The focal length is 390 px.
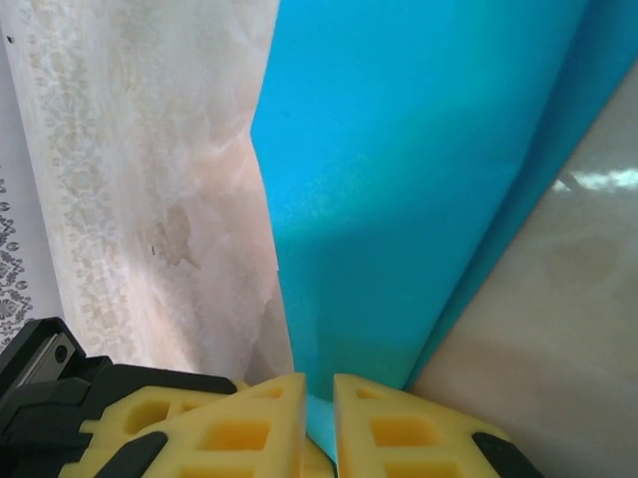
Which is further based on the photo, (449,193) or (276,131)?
(276,131)

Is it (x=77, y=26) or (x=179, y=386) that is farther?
(x=77, y=26)

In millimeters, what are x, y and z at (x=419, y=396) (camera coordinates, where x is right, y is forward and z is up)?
(21, 83, -33)

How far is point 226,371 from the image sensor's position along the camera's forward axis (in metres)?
0.156

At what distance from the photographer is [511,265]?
64mm

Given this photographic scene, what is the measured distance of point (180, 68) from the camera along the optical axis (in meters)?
0.138

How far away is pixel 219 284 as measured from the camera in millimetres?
146

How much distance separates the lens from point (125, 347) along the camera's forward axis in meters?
0.285

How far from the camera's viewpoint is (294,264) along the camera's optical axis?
0.103m

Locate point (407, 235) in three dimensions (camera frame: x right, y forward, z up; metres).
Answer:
(0.017, 0.075, 0.001)

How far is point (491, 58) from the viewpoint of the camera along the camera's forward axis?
58mm

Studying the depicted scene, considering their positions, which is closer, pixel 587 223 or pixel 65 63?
pixel 587 223

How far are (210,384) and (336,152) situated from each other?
0.077m

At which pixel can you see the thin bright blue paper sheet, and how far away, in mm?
(419, 179), 71 mm

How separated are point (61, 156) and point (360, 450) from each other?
389 millimetres

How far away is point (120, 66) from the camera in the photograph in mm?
185

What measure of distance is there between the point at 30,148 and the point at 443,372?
23.63 inches

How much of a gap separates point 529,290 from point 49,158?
0.473m
